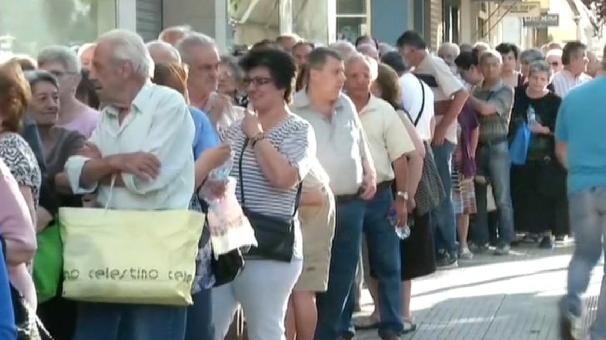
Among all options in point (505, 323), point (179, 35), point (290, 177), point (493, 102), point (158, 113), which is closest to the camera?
point (158, 113)

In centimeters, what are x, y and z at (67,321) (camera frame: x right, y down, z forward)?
(-96, 62, 630)

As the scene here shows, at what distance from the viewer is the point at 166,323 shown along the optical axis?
6.06 m

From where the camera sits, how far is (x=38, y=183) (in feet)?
18.5

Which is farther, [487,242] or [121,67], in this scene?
[487,242]

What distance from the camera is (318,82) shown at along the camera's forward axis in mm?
8603

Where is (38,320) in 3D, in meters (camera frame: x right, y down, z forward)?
(-0.77, 0.44, 4.50)

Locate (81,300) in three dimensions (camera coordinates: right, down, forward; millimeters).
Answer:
(-856, 507, 5994)

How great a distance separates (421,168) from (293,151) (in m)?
2.65

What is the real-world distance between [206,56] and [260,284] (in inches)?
44.8

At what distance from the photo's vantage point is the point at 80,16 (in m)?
13.3

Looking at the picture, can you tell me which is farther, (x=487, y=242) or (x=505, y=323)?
(x=487, y=242)

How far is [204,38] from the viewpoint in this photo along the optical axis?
7512mm

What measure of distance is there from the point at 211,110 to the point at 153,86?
146cm

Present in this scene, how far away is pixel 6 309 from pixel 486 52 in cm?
1149

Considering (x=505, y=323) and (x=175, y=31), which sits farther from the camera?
(x=505, y=323)

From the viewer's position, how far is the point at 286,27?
60.2 feet

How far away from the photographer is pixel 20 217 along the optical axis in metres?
4.85

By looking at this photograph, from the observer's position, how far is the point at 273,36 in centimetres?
1802

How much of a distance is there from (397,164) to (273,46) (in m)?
2.00

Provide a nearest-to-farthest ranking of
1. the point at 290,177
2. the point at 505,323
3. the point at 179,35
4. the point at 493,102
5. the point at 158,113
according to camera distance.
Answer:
the point at 158,113 → the point at 290,177 → the point at 179,35 → the point at 505,323 → the point at 493,102

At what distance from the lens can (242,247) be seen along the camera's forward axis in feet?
22.5

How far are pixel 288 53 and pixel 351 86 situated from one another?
78.2 inches
